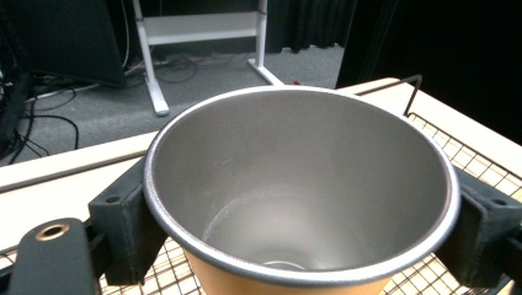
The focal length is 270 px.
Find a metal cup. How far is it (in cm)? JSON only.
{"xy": [302, 187], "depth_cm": 12.3}
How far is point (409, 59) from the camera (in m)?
1.238
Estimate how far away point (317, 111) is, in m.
0.105
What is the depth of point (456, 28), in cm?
102.8
